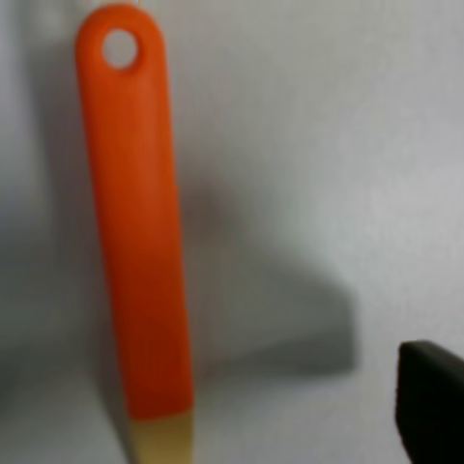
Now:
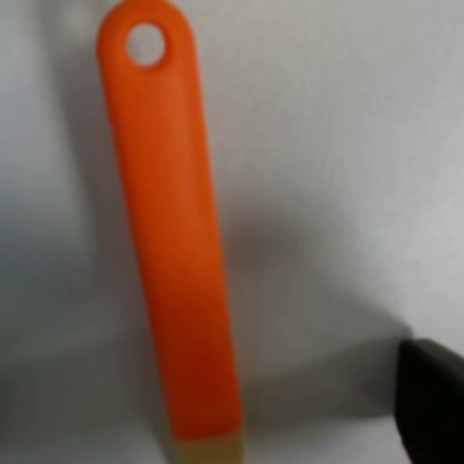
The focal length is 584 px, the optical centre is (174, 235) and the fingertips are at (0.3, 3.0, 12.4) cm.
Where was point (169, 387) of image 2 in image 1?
[130, 370]
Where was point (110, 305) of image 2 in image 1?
[72, 295]
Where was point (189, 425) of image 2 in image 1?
[148, 406]
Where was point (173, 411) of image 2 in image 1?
[132, 392]
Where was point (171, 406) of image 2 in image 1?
[131, 388]
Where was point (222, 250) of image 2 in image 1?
[184, 239]
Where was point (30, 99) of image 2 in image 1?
[2, 90]
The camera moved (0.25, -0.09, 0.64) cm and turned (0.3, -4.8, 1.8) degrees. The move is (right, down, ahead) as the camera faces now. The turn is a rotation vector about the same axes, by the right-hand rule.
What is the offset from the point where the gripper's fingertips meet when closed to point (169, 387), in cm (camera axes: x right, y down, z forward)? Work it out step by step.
Same point in image 1: (130, 370)
Lens distortion: small
With the camera's turn undone = (130, 370) rotated by (-0.3, 4.8, -1.8) degrees = (183, 373)
Parallax in x = 183 - 169 = 14 px
Pixels from centre = 183 - 174 = 9 px
Depth = (focal length · move right - pixels from centre · move ahead) / parallax = (584 · 0.25 - 9 · 0.64) / 14 = (146 - 5.76) / 14 = 140.24 / 14 = 10.0 cm
Right of the camera = (x - centre x) · depth / focal length = (169 - 174) · 10.0 / 584 = -0.1 cm
Down from the camera = (y - centre y) · depth / focal length = (387 - 235) · 10.0 / 584 = 2.6 cm
From the fingertips = (right, down, depth) - fingertips = (-0.1, 2.6, 10.0) - (0.3, 3.0, 12.4) = (-0.4, -0.4, -2.4) cm
Between the fingers? maybe
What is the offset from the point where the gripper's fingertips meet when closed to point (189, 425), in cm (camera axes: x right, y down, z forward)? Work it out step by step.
Same point in image 1: (148, 406)
Lens distortion: small
With the camera's turn undone = (148, 406) rotated by (-0.3, 4.8, -1.8) degrees = (202, 409)
Parallax in y = 409 - 425 = -16 px
Pixels from centre = 409 - 235 = 174 px
Depth = (focal length · move down - pixels from centre · move ahead) / parallax = (584 · (-0.09) - 174 · 0.64) / (-16) = (-52.56 - 111.36) / (-16) = -163.92 / (-16) = 10.2 cm
Right of the camera = (x - centre x) · depth / focal length = (189 - 174) · 10.2 / 584 = 0.3 cm
Down from the camera = (y - centre y) · depth / focal length = (425 - 235) · 10.2 / 584 = 3.3 cm
From the fingertips = (right, down, depth) - fingertips = (0.3, 3.3, 10.2) - (0.3, 3.0, 12.4) = (0.0, 0.3, -2.2) cm
Between the fingers? yes
